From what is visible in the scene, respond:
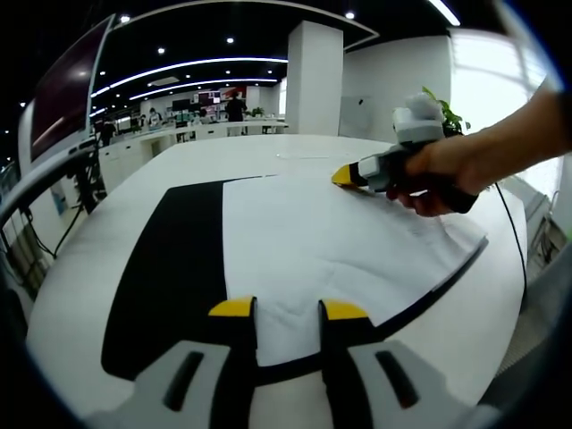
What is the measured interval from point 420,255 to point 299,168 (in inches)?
12.39

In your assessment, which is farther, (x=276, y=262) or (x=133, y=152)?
(x=133, y=152)

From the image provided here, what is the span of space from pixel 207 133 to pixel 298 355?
2363 mm

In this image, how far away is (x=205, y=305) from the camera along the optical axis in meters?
0.115

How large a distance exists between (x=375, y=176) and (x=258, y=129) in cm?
491.1

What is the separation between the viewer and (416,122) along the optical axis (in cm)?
16.2

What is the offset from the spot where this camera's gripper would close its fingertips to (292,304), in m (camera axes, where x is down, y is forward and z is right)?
(0.004, 0.004, 0.000)

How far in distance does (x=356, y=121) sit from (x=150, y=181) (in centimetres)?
352.3

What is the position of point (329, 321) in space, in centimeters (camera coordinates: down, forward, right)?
(5.2, 7.9, 2.0)

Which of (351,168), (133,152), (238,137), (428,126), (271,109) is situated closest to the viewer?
(428,126)

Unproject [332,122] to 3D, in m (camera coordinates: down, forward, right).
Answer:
(-1.503, 2.788, 0.740)

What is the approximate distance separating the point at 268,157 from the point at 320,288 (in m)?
0.421

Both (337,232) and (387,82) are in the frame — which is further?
(387,82)

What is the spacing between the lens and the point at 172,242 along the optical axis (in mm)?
173

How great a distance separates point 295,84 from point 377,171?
294.2 cm

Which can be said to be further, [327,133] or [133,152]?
[327,133]

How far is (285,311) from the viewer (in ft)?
0.376

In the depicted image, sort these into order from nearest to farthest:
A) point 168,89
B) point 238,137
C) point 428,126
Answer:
point 428,126 < point 238,137 < point 168,89

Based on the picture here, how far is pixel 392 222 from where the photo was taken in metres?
0.205

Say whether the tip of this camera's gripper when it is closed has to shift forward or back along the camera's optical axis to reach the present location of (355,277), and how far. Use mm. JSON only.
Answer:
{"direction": "forward", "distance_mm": 22}

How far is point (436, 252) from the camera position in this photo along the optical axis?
15.2cm

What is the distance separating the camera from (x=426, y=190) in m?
0.196

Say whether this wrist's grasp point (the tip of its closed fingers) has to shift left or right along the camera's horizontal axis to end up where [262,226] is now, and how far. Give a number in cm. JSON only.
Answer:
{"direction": "left", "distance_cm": 3.1}

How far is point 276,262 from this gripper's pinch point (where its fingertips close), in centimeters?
4.6

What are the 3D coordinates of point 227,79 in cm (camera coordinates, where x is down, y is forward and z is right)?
(-475.6, 513.3, -213.6)

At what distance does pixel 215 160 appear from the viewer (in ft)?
1.544

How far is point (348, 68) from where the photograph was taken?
9.759 feet
